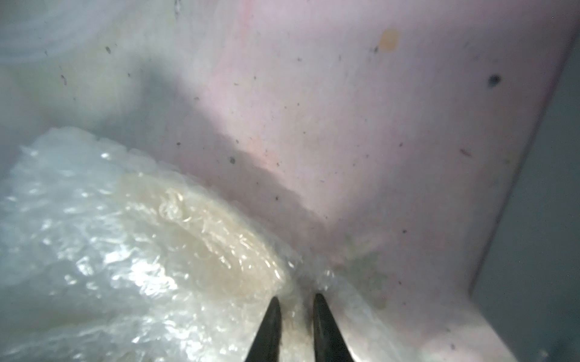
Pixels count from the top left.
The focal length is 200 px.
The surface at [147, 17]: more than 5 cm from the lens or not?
yes
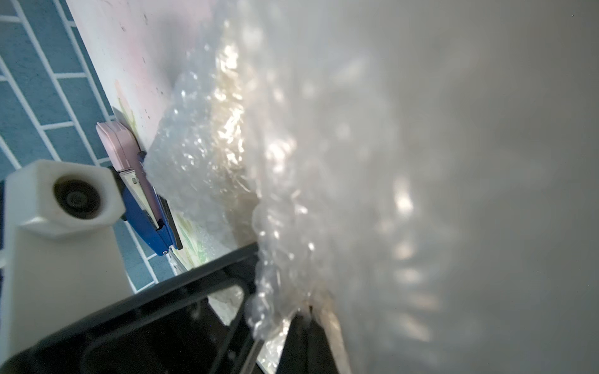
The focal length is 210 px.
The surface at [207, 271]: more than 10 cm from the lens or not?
no
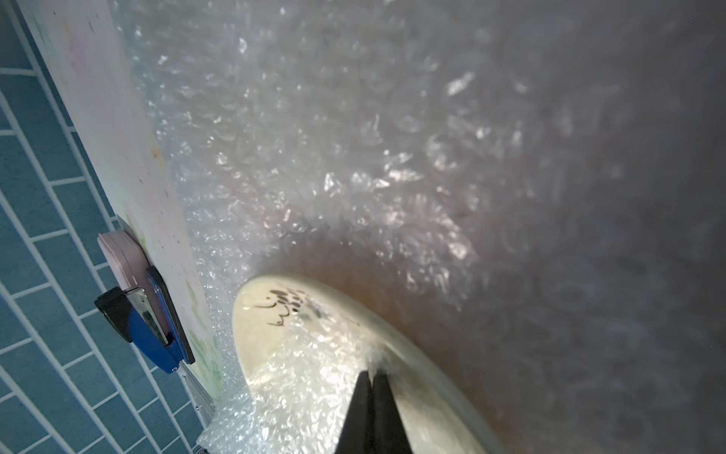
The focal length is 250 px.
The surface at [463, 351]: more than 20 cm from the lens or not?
no
